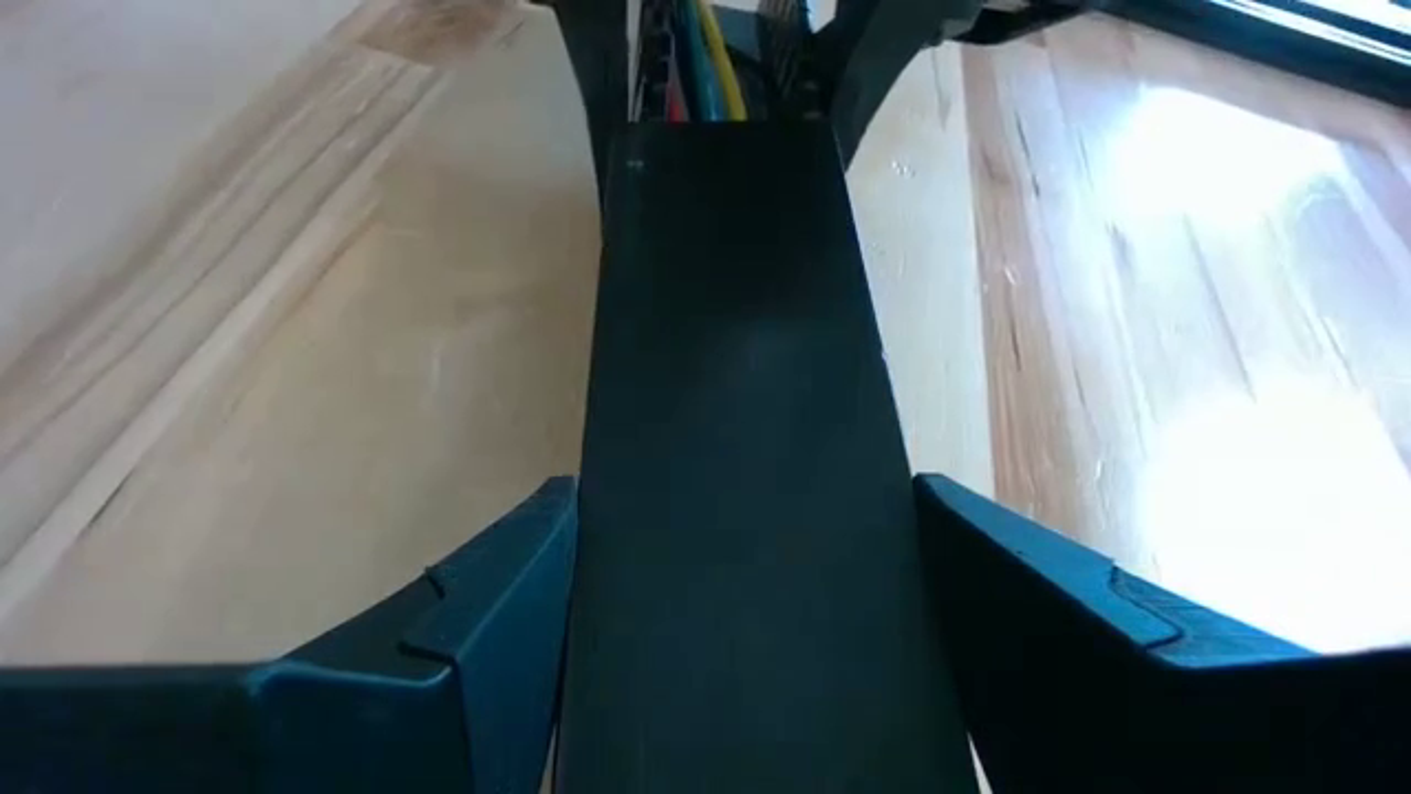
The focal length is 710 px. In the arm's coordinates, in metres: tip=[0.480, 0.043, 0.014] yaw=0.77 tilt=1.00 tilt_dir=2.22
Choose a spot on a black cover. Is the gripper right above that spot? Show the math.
Black cover: at (739, 398)
Where the gripper would land: (771, 516)
Gap right in the picture ≈ -0.007 m
Gap up in the picture ≈ 0.013 m
Picture right, in the arm's axes = (cos(yaw), sin(yaw)) = (cos(0.77), sin(0.77)) = (0.718, 0.696)
Picture up, in the arm's axes = (-sin(yaw), cos(yaw)) = (-0.696, 0.718)
Move = gap right × picture right + gap up × picture up = -0.007 × (0.718, 0.696) + 0.013 × (-0.696, 0.718) = (-0.014, 0.004) m
Goal = tip + move = (0.480, 0.043) + (-0.014, 0.004) = (0.466, 0.047) m
Distance to move = √((-0.014)² + 0.004²) = 0.015 m
Lined up (within 0.02 m)? 0.015 < 0.02, so yes
